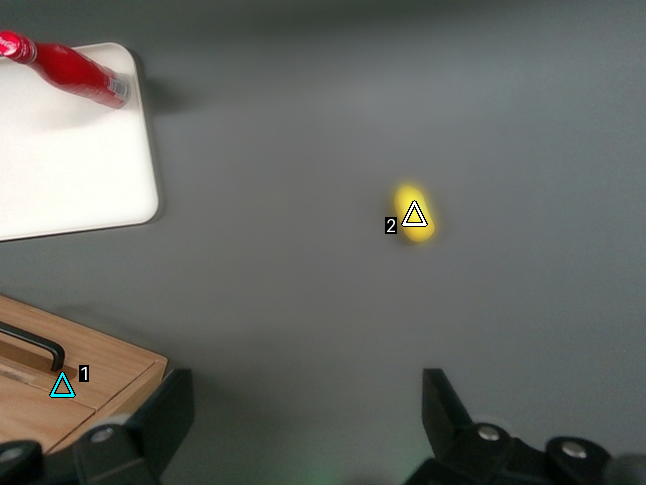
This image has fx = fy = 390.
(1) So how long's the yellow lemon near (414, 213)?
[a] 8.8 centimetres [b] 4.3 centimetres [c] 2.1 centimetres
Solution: [a]
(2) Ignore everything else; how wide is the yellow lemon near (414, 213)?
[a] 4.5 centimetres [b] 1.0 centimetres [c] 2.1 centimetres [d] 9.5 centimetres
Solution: [a]
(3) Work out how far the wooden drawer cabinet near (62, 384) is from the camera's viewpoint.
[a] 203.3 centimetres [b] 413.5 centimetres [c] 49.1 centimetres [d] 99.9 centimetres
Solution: [c]
